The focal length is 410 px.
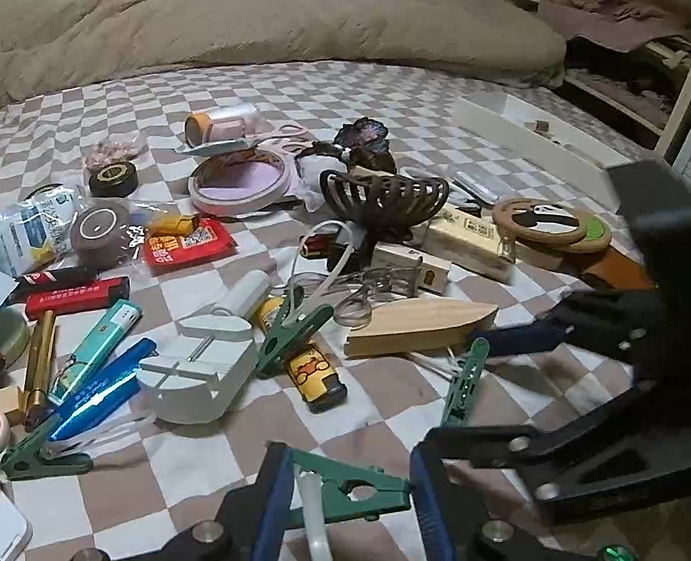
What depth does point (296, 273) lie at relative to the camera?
27.7 cm

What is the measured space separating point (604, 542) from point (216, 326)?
24.1 centimetres

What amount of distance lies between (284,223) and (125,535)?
0.826ft

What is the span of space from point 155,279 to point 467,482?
229mm

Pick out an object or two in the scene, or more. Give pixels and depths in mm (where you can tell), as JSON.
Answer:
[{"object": "green clip", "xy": [353, 487], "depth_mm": 116}, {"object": "thin white strap", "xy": [323, 554]}]

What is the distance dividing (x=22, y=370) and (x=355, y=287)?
22.3 centimetres

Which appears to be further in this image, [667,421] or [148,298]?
[148,298]

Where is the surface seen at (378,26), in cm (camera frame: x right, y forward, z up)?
(7.5, 83.9, 61.6)

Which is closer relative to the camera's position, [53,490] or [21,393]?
[53,490]

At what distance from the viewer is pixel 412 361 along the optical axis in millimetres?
234

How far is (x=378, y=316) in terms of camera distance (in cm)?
23.7

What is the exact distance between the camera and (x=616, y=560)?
0.053m

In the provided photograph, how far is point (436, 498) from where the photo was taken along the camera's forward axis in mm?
82

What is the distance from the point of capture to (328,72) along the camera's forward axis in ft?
2.582

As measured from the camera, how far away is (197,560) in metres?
0.060

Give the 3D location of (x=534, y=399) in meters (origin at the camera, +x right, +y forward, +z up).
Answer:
(0.117, 0.224, -0.069)

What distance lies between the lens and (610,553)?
0.180 feet

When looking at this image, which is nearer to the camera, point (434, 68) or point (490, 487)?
point (490, 487)
